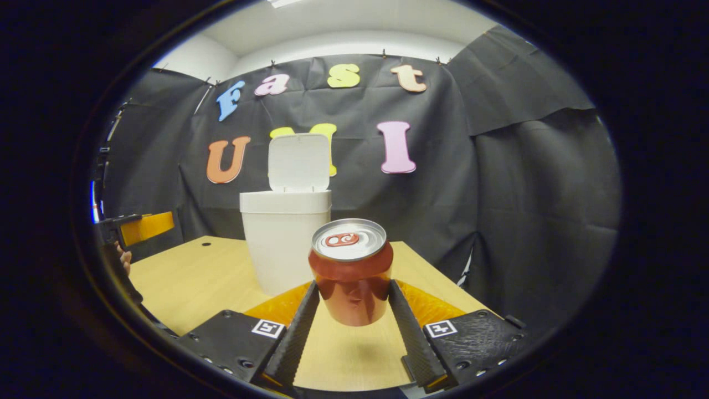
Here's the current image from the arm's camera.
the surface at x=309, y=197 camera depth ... 13.2 inches
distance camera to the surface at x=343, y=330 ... 10.7 inches
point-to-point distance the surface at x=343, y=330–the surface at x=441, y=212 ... 29.5 inches
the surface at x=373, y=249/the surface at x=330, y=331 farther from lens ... The surface at x=330, y=331
